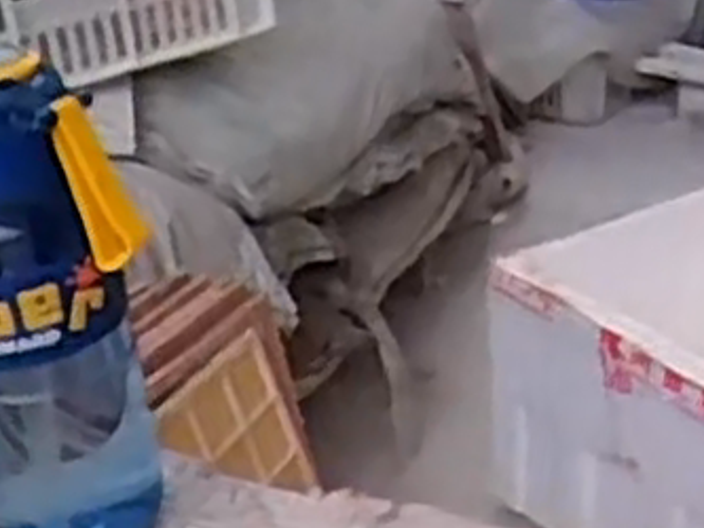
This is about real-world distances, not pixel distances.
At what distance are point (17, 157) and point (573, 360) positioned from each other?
743 mm

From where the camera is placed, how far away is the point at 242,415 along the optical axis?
3.699ft

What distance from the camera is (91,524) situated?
679 mm

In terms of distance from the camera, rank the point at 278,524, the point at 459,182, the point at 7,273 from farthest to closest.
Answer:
the point at 459,182 → the point at 278,524 → the point at 7,273

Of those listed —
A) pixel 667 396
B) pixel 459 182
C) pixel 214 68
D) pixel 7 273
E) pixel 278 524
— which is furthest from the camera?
pixel 459 182

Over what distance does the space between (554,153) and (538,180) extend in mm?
141

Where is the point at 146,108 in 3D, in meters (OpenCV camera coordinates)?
(-0.174, -0.133, 1.314)

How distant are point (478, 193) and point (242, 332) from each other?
0.893 meters

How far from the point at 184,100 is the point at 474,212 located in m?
0.722

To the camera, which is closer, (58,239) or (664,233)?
(58,239)

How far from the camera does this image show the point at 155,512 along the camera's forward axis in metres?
0.704

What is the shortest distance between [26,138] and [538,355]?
760 millimetres

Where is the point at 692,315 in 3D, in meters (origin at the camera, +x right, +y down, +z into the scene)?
(0.346, 0.053, 1.523)

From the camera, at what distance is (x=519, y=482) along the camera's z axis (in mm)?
1370

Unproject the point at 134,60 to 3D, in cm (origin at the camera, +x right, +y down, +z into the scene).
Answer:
(-18.6, -17.5, 132.5)

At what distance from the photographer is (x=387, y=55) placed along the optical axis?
5.425 feet

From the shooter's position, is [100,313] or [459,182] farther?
[459,182]

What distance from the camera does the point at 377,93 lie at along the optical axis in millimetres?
1612

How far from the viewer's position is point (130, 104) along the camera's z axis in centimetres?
128.7

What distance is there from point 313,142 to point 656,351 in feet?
1.438

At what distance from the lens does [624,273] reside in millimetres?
1460

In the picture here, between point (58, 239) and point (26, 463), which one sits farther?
point (26, 463)

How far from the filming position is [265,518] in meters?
0.690
